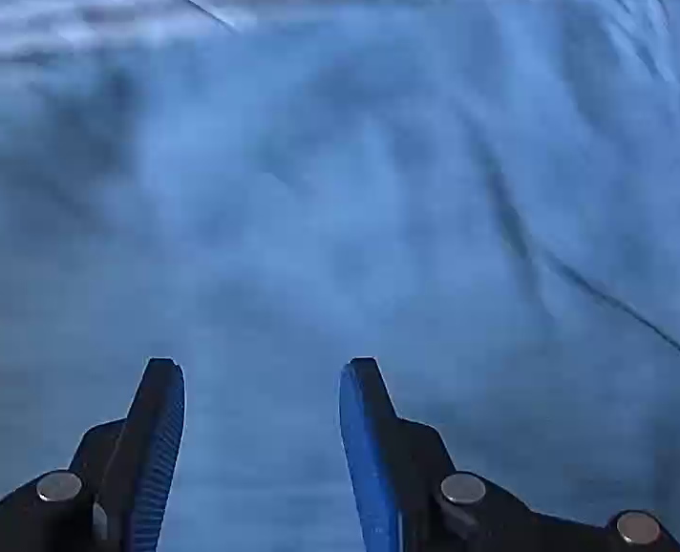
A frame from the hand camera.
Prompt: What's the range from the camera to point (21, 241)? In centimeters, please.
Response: 17.6 centimeters.

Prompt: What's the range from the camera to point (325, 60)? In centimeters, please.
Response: 19.7 centimeters.

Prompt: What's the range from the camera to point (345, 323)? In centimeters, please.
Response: 16.7 centimeters.

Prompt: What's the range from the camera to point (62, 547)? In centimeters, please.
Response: 6.7 centimeters.

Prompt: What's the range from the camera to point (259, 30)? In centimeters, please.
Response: 20.4 centimeters.

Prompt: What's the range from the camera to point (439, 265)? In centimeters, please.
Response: 17.2 centimeters.

